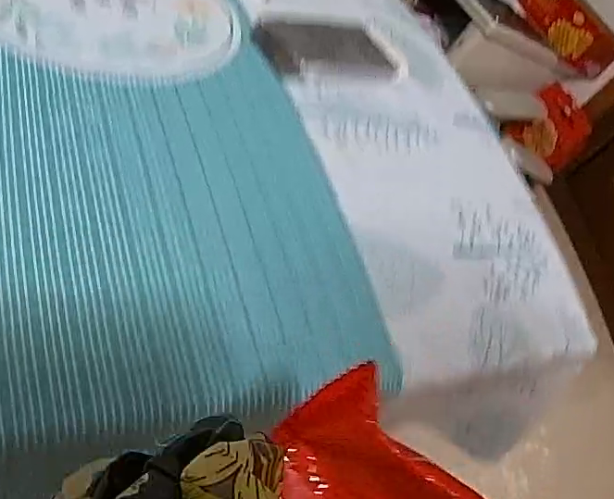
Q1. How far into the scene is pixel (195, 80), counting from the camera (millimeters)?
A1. 352 mm

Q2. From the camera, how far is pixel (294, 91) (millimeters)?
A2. 394 mm

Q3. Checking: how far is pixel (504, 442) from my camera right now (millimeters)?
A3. 534 mm

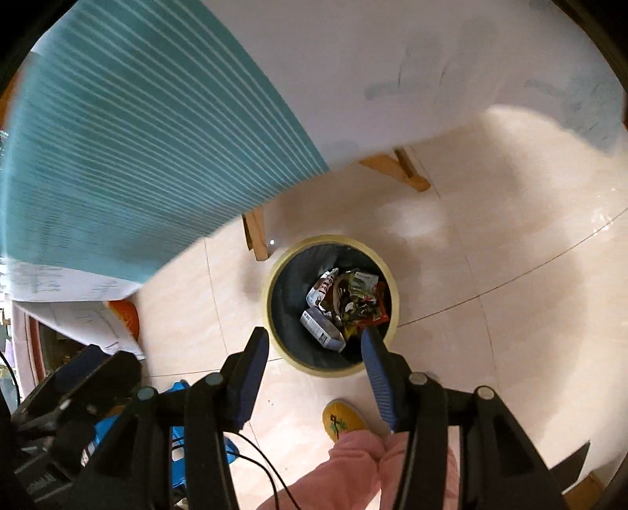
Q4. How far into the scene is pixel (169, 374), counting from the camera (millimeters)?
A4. 840 mm

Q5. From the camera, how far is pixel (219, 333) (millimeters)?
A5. 750 mm

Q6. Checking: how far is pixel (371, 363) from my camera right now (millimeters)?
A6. 101 mm

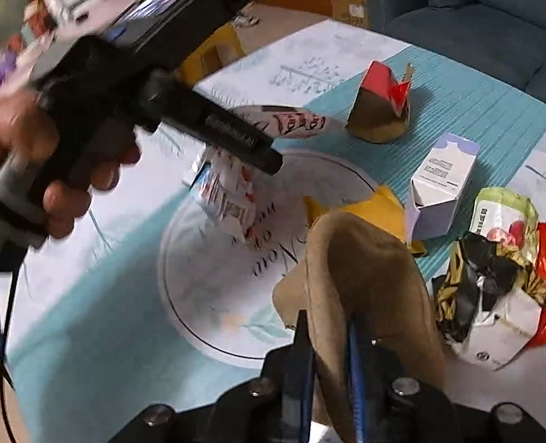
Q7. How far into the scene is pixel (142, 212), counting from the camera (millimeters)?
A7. 325 mm

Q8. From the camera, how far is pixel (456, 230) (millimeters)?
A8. 231 mm

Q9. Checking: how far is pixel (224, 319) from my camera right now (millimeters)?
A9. 238 mm

